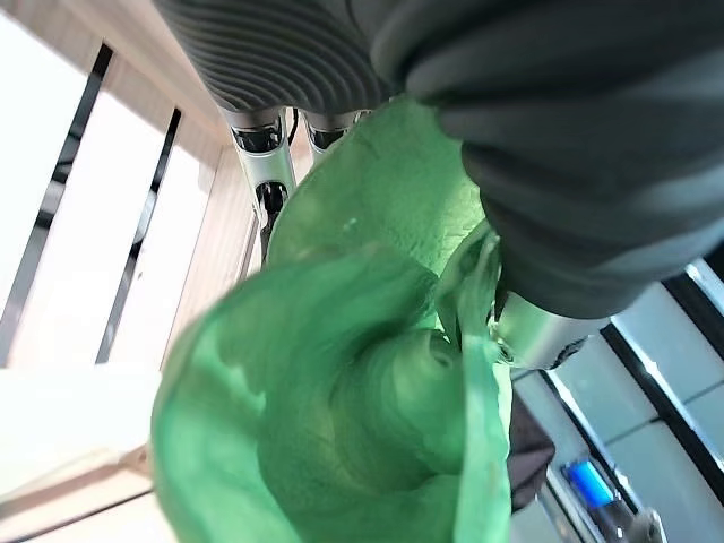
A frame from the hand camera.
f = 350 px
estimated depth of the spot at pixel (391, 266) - 10.2 centimeters
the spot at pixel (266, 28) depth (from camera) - 6.5 centimeters
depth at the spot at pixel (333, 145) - 9.9 centimeters
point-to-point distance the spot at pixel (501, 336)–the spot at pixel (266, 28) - 8.2 centimeters
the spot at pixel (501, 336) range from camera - 8.8 centimeters
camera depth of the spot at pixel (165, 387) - 11.3 centimeters
